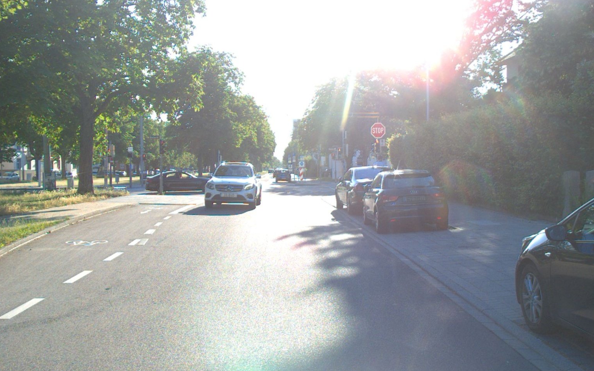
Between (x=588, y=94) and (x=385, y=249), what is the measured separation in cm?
702

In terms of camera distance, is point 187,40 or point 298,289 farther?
point 187,40

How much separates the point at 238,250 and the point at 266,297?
4193mm

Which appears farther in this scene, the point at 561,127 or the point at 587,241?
the point at 561,127

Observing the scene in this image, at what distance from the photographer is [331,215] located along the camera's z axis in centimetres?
2070

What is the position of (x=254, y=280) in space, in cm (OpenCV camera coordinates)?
(-58, 125, 869)

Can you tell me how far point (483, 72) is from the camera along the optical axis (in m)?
27.1

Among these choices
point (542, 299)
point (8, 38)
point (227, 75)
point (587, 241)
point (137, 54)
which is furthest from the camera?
point (227, 75)

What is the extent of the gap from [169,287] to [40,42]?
41.5 feet

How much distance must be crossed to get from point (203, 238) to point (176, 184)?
27.8 m

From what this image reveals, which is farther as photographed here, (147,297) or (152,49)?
(152,49)

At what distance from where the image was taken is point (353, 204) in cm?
2071

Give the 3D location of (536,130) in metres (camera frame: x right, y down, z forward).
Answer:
(5.99, -1.32, 15.50)

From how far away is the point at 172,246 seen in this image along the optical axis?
12399 mm

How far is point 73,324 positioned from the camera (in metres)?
6.33

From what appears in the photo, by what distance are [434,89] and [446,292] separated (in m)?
24.2

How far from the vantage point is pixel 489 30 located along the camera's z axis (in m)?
31.1

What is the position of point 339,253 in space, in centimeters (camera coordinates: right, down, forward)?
(76, 116, 1126)

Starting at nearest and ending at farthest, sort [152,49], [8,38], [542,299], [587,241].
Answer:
[587,241] → [542,299] → [8,38] → [152,49]

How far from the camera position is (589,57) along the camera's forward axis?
17.7 metres

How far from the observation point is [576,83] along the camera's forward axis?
51.3ft

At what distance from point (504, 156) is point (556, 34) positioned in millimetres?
6276

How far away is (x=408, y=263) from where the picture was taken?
10054mm
